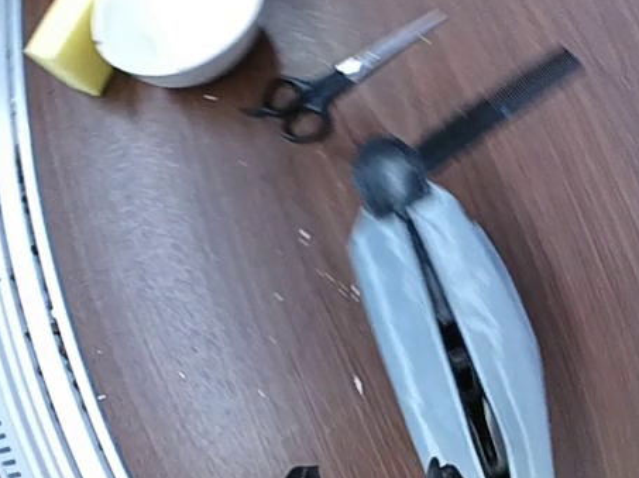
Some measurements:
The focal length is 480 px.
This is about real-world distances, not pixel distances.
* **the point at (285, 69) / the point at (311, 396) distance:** 226 millimetres
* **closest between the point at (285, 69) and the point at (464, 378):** the point at (464, 378)
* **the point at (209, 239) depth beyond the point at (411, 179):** 114 millimetres
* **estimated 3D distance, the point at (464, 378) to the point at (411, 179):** 93 millimetres
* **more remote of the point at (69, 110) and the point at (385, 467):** the point at (69, 110)
